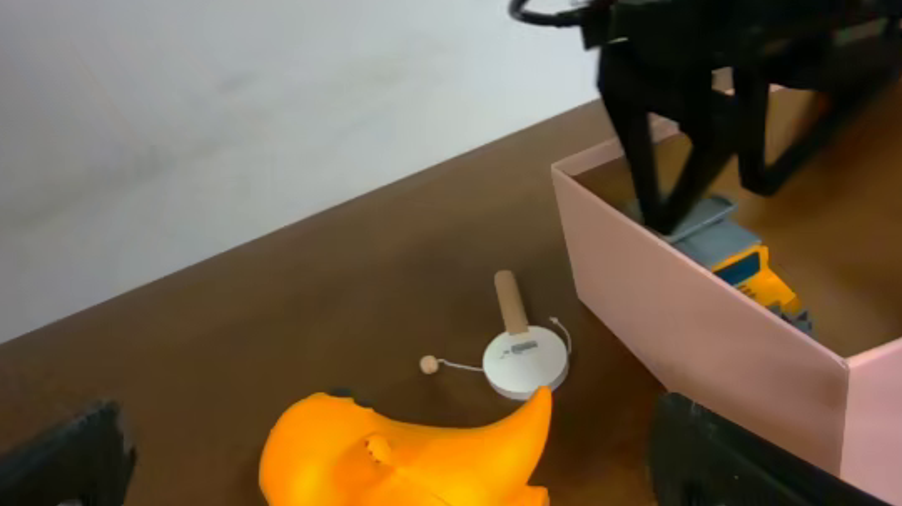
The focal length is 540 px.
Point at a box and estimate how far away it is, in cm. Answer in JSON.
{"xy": [827, 393], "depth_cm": 16.7}
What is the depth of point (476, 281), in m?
0.42
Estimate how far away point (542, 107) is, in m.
0.63
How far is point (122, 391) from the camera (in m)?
0.46
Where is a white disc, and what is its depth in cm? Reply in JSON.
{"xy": [527, 358], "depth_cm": 32.2}
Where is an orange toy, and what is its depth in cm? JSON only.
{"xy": [430, 480], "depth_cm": 21.6}
